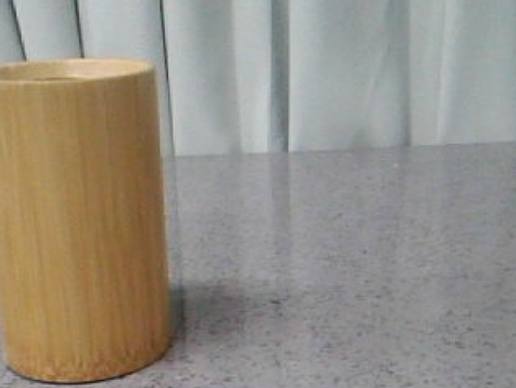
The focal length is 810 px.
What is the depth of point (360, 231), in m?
0.536
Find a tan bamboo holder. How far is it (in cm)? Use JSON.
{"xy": [68, 157], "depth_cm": 32.1}
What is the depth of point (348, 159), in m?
0.728
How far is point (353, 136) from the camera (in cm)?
75.5
